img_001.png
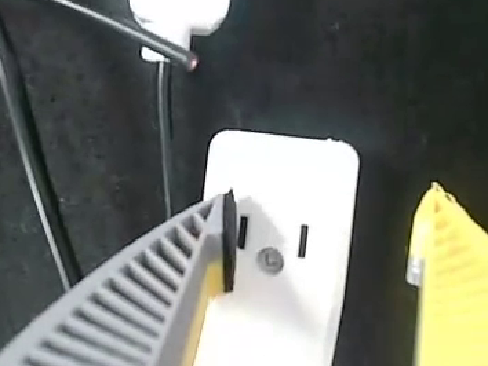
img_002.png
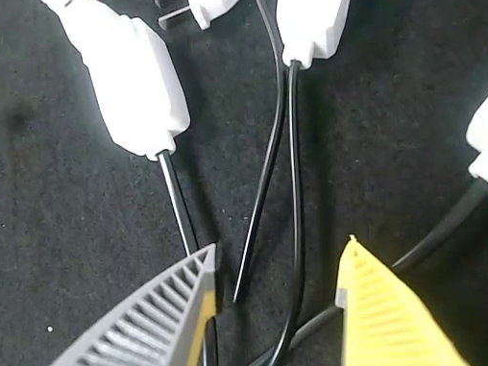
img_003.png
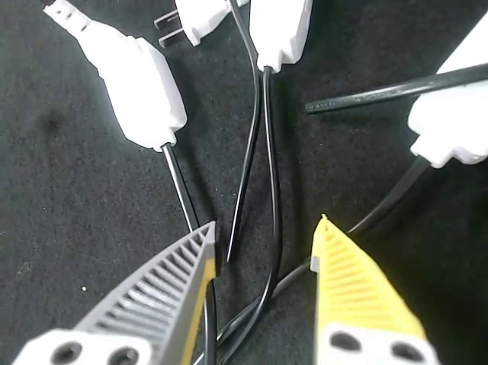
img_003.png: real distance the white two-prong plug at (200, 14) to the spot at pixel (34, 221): 6 inches.
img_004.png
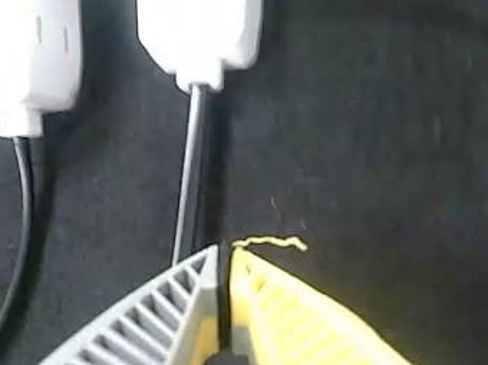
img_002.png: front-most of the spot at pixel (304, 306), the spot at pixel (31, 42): The spot at pixel (304, 306).
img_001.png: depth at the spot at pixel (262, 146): 5 inches.
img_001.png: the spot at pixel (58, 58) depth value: 6 inches.
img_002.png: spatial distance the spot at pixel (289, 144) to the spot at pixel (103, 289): 4 inches.
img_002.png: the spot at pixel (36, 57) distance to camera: 9 inches.
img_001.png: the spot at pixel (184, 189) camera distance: 6 inches.
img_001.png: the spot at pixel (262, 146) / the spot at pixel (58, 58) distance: 2 inches.
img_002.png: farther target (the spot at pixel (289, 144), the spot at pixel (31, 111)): The spot at pixel (31, 111).
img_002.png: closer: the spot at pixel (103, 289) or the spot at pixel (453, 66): The spot at pixel (453, 66).
